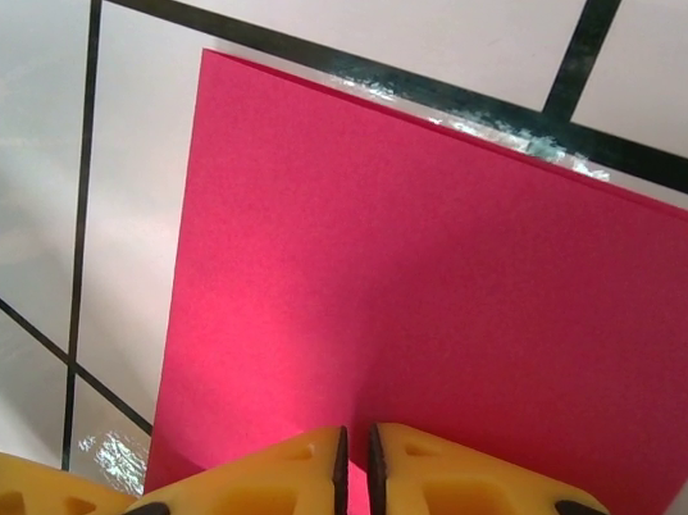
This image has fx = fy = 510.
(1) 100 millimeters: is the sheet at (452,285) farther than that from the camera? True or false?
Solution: false
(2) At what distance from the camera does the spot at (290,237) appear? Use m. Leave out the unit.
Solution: 0.09
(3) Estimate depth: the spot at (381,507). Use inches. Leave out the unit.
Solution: 3
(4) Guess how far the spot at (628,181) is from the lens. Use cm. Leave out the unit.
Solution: 6
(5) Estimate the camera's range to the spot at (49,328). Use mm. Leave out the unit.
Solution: 149
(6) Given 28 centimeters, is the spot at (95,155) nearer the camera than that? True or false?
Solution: true
